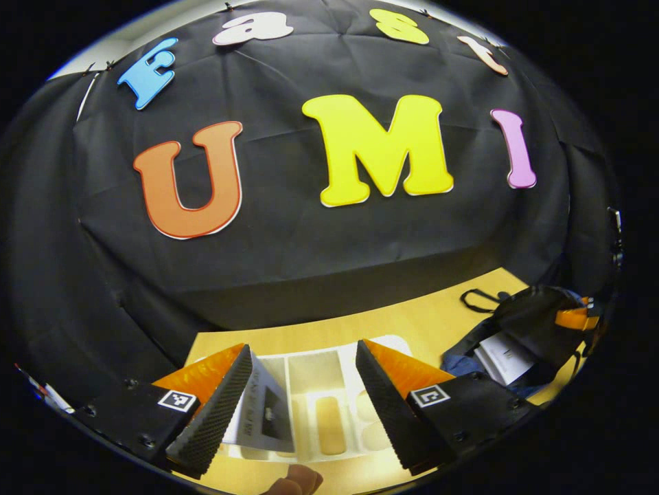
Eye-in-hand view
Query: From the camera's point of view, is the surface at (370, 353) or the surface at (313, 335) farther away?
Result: surface at (313, 335)
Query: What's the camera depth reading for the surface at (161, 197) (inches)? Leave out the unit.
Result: 15.5
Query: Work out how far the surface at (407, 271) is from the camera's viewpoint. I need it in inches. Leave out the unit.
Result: 22.6
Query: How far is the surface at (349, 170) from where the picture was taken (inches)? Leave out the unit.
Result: 18.1
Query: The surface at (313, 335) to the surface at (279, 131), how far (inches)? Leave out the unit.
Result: 22.4
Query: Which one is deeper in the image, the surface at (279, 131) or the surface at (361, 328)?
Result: surface at (361, 328)
